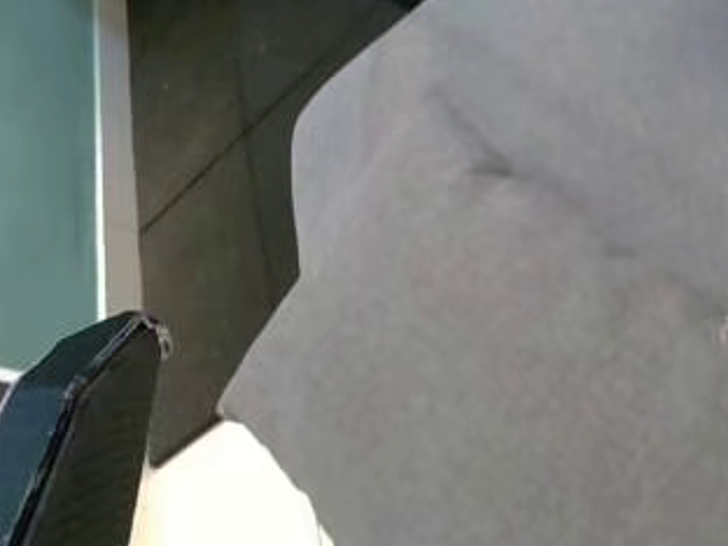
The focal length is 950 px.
1. Which of these is closer to the viewer: pixel (x=285, y=358) or pixel (x=472, y=505)?
pixel (x=472, y=505)
2. Is pixel (x=577, y=404) farther from the camera than pixel (x=362, y=103), or is it the other way around?
pixel (x=362, y=103)
3. Can you tell how far pixel (x=607, y=94) is from the camera? No need to be exact.
571 millimeters
4. Give the range difference of pixel (x=376, y=386) relative to pixel (x=710, y=271). No need to be exact.
87 millimeters
